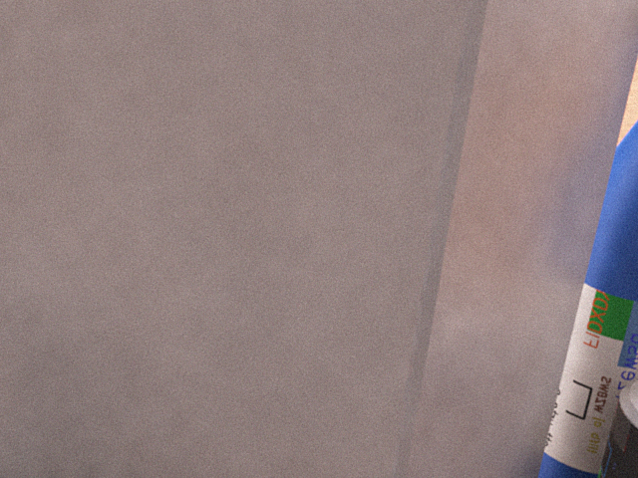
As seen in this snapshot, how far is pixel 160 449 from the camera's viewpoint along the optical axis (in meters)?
0.38

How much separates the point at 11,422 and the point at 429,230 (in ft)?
0.79

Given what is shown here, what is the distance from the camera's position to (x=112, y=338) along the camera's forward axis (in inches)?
14.99

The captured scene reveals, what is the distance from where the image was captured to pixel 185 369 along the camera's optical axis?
36.4cm

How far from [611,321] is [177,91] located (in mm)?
294

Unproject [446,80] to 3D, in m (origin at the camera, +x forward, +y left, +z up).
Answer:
(0.274, -0.036, 0.046)

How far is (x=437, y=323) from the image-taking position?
30.8cm

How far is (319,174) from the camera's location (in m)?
0.31

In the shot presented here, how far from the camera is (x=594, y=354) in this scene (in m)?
0.53

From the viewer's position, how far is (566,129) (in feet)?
1.23

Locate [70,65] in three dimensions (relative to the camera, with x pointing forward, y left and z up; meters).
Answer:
(0.350, 0.092, 0.065)

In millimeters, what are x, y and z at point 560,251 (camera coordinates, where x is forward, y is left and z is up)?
(426, -107, -6)

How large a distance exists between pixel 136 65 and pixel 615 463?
322 millimetres

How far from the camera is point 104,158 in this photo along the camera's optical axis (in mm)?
355

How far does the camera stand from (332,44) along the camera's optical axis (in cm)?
29.0

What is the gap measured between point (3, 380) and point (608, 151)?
0.30m

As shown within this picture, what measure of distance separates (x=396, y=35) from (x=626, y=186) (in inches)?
10.36
